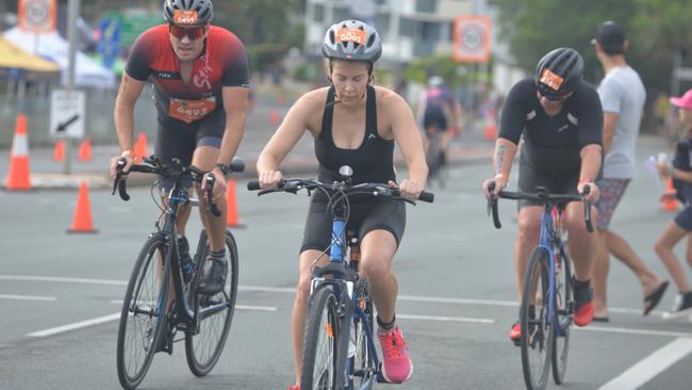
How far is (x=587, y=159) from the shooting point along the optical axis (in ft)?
27.7

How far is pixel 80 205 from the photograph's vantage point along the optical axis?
16000 millimetres

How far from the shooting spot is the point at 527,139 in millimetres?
8898

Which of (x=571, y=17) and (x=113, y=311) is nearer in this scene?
(x=113, y=311)

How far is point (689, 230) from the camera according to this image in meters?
11.1

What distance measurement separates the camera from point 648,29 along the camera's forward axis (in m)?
59.0

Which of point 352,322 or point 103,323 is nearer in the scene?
point 352,322

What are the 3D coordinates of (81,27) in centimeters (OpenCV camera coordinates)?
(-996, -631, 5497)

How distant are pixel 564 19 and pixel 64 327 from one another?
5389 cm

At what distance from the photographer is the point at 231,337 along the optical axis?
9.46 m

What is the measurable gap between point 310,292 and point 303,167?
22718 mm

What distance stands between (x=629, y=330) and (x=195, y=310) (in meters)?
3.81

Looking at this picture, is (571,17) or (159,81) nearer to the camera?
(159,81)

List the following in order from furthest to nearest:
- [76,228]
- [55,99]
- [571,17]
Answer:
[571,17], [55,99], [76,228]

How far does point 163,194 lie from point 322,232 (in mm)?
1590

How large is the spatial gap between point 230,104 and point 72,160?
22.1 meters

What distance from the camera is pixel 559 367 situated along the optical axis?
8.38 meters

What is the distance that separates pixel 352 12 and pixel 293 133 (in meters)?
32.4

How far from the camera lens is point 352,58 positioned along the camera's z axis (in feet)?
21.6

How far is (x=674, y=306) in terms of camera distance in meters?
11.2

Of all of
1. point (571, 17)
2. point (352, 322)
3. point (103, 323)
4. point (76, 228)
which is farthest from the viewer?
point (571, 17)

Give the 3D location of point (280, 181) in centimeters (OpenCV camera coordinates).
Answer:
(-29, -6, 644)

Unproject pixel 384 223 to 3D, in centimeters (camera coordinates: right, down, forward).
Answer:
(18, 13, 675)
